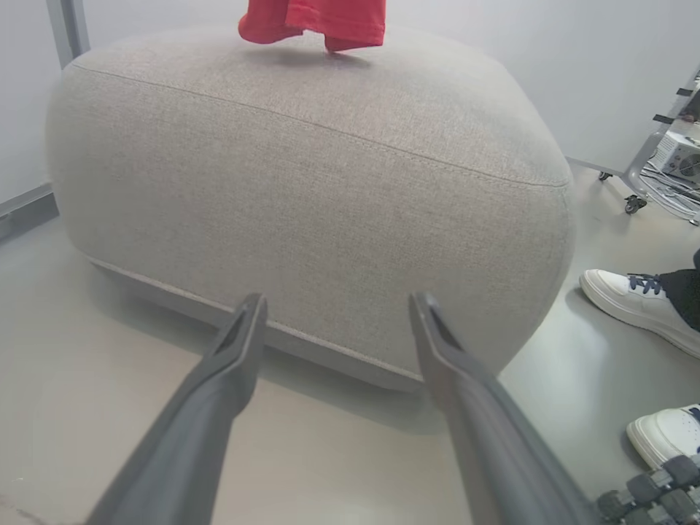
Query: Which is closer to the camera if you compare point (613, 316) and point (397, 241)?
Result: Of the two, point (613, 316) and point (397, 241), the one nearest the camera is point (397, 241).
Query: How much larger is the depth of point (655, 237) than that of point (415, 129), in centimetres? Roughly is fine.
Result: The distance from the camera to point (655, 237) exceeds that to point (415, 129) by 84cm.
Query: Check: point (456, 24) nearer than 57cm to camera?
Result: No
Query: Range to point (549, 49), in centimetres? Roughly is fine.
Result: Seen from the camera, point (549, 49) lies at a depth of 121cm.
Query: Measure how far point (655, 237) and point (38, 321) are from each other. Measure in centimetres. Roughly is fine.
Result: Between point (655, 237) and point (38, 321), the distance is 159cm.
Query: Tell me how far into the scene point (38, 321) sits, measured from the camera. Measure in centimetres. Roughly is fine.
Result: In this image, the depth of point (38, 321) is roughly 48cm.
